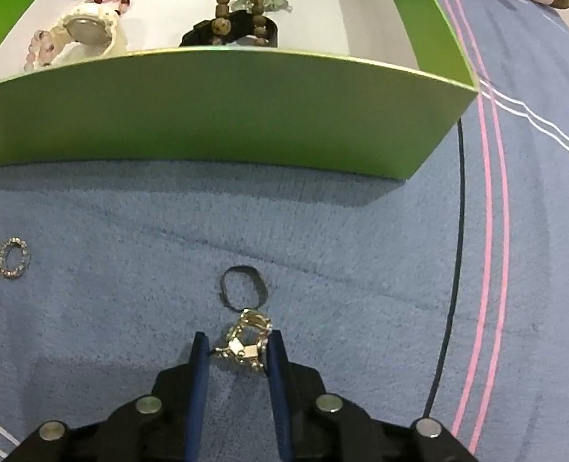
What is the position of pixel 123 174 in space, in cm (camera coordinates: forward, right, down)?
(15.5, -8.2, -3.1)

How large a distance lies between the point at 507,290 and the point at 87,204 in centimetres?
23.1

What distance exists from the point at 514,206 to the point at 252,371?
180 mm

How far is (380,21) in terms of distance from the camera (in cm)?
18.9

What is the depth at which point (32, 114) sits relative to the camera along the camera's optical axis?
11.0 centimetres

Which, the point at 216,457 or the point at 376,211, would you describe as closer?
the point at 216,457

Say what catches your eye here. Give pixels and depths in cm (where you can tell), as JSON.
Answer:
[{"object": "dark ring", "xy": [242, 284]}, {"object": "small rhinestone ring", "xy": [14, 258]}, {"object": "green box", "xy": [191, 107], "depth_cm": 11.9}, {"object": "watch", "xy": [87, 30], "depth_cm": 16.3}]

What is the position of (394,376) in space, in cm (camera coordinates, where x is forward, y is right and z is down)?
(13.3, 5.1, 6.4)

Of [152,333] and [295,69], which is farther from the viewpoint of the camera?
[152,333]

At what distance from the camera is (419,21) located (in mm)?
136

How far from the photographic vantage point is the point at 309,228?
0.501 feet

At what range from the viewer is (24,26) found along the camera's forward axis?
0.162 metres

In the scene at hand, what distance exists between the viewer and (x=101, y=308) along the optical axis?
13.2 cm

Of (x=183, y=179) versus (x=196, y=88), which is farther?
(x=183, y=179)

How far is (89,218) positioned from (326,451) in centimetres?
14.8

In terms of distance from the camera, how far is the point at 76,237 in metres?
0.142

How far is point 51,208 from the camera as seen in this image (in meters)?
0.146
